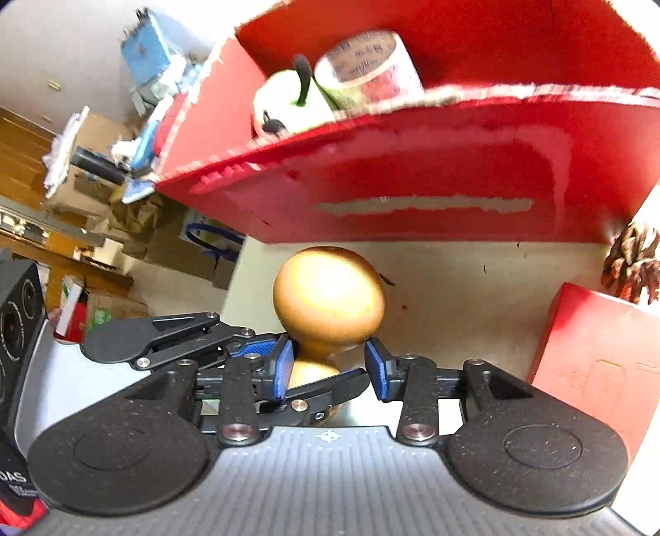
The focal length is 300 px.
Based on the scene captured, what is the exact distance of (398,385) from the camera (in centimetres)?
9.1

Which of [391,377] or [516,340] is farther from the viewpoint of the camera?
[516,340]

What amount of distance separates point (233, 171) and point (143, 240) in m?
1.15

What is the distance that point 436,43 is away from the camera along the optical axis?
0.21m

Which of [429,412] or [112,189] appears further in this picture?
[112,189]

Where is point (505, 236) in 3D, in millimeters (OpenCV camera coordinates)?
(108, -19, 167)

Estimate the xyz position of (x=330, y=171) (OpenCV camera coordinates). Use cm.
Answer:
(0.0, -4.3, 13.4)

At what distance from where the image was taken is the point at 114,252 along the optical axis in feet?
8.09

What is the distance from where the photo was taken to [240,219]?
0.22 m

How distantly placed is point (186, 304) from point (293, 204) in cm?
155.4

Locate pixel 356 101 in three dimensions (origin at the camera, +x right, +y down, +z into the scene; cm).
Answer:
(2.0, -13.0, 21.6)

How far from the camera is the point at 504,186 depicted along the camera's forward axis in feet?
0.38

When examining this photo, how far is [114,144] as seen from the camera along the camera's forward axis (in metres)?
0.84

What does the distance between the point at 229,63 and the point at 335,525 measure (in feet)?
1.01

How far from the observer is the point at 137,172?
591 mm

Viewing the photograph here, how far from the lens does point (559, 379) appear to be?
104 mm

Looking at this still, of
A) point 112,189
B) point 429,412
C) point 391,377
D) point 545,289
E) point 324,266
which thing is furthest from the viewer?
point 112,189

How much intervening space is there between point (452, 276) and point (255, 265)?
0.596 feet

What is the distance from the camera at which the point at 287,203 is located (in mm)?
179

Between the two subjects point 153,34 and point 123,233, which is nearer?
point 153,34

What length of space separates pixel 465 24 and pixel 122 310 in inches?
82.23

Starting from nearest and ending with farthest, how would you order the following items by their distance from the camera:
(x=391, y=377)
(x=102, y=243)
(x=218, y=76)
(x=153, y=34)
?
(x=391, y=377) → (x=218, y=76) → (x=153, y=34) → (x=102, y=243)

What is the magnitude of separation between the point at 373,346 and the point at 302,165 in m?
0.08
